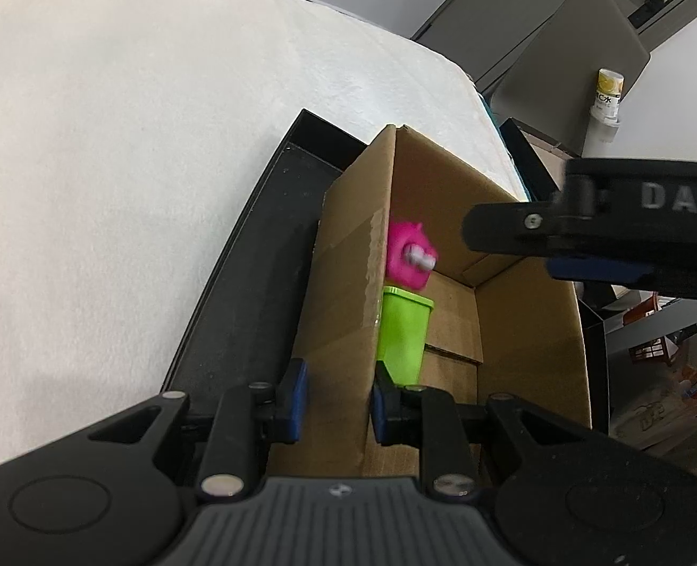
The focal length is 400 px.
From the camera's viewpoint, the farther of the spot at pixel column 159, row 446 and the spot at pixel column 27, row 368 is the spot at pixel column 27, row 368.
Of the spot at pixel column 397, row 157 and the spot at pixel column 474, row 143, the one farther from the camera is the spot at pixel column 474, row 143.
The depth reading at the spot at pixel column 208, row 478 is 62 mm.
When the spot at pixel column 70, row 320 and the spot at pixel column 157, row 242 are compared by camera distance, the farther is the spot at pixel column 157, row 242.
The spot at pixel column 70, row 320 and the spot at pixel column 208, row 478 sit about 155 mm from each other.
